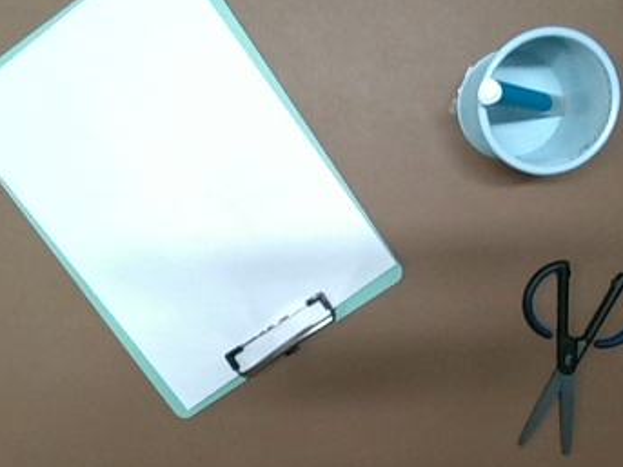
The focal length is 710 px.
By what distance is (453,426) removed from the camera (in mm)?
570

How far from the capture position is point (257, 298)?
0.563m

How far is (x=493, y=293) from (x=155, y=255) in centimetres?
27.0

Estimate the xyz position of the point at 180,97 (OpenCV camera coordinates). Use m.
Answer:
(-0.098, -0.102, 0.548)

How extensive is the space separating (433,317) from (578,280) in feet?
0.393

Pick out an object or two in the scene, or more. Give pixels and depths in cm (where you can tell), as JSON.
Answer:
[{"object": "blue marker", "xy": [524, 93], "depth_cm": 46.5}, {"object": "pale blue mesh cup", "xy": [578, 151]}]

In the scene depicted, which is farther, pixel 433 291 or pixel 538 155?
pixel 433 291

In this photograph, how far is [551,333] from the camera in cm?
55.4

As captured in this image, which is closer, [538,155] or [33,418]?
[538,155]

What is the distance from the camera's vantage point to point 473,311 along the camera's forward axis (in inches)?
21.96

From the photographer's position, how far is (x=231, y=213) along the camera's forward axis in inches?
21.89

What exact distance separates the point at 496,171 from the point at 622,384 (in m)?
0.206

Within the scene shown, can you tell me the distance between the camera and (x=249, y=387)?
0.575 m

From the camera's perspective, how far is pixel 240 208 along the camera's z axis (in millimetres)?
555

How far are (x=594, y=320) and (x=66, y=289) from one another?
0.426m

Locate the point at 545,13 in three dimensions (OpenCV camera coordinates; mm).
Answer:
(175, -164, 528)

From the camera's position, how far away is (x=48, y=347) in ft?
1.902

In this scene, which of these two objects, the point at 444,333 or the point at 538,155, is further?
the point at 444,333
